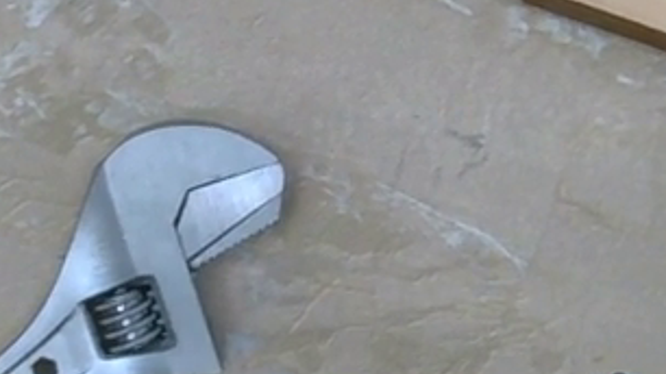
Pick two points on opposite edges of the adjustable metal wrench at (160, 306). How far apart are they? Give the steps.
Actual size ≈ 4.4 cm
Edges: (69, 248), (211, 338)
Size in pixels = sqrt((211 - 69)^2 + (338 - 248)^2) = 168 px
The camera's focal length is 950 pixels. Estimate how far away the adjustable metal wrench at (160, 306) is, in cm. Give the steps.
Distance from the camera = focal length * actual size / size in pixels = 950 * 4.4 / 168 = 24.9 cm
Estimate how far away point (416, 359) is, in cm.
27.2
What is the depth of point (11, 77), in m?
0.255
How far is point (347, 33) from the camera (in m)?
0.260
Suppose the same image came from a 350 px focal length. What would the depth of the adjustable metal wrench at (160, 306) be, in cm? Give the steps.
Distance from the camera = focal length * actual size / size in pixels = 350 * 4.4 / 168 = 9.2 cm
